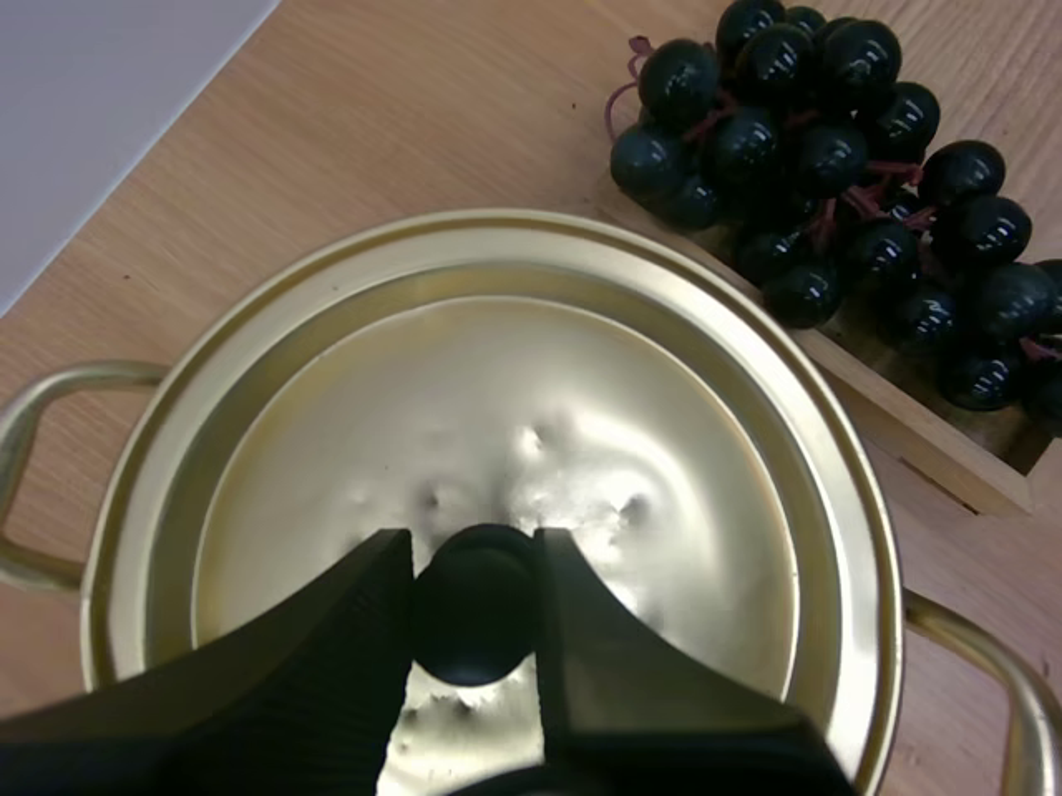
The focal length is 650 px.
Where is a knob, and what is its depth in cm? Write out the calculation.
Pixel: (475, 607)
Edges: (474, 526), (474, 687)
Apparent size = 687 - 526 = 161 px
Actual size ≈ 2.9 cm
Distance from the camera = focal length · actual size / apparent size = 650 · 2.9 / 161 = 11.7 cm
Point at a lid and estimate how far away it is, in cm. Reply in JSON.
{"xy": [579, 413], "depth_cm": 14.2}
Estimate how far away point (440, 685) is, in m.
0.133
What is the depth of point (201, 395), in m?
0.143
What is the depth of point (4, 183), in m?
0.238
